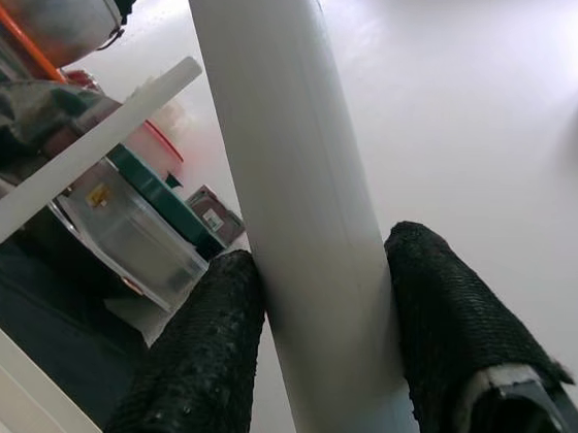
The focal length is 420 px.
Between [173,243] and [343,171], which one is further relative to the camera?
[173,243]

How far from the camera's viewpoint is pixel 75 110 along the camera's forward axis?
1.112 metres

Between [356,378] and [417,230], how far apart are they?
0.032 m

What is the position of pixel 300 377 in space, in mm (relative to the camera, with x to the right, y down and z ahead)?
(2, 33, 87)

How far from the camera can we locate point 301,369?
0.283ft

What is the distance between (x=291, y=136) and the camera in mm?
82

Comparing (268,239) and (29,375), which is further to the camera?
(29,375)

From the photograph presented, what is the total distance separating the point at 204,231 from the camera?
982 millimetres

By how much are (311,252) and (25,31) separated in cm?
116.8

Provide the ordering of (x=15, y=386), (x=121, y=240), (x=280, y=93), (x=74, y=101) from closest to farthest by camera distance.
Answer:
(x=280, y=93)
(x=15, y=386)
(x=121, y=240)
(x=74, y=101)

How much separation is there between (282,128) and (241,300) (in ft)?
0.111

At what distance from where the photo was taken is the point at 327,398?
0.084 metres

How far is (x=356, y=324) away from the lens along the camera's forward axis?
82 millimetres

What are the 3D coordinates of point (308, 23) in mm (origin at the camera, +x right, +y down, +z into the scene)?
(4, -39, 86)

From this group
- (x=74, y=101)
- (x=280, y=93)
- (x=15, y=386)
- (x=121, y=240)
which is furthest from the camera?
(x=74, y=101)

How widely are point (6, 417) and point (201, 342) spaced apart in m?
0.471

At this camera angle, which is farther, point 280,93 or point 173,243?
point 173,243

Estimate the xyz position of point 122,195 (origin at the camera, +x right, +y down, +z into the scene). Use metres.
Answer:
(-0.360, -0.045, 0.913)

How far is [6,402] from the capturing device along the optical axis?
41.9cm

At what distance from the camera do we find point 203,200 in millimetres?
1206

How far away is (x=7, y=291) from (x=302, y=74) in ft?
2.241

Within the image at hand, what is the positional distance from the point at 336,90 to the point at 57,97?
116.9 centimetres

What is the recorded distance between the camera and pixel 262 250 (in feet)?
0.287
